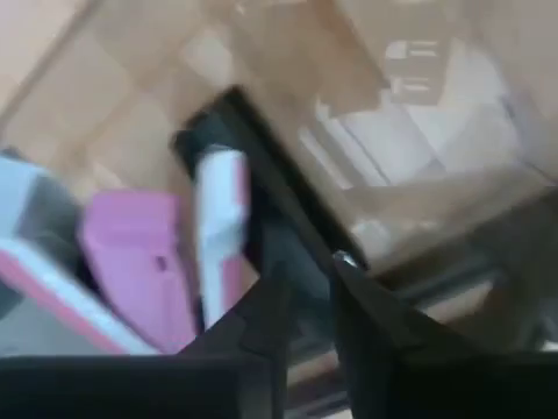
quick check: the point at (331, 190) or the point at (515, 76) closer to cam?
the point at (515, 76)

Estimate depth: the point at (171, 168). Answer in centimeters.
20.0 cm

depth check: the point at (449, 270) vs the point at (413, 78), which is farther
the point at (449, 270)

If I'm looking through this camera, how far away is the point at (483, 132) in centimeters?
17.2 cm

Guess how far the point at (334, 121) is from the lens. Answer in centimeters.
17.7 cm

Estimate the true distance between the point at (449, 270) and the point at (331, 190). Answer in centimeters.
7.7 cm

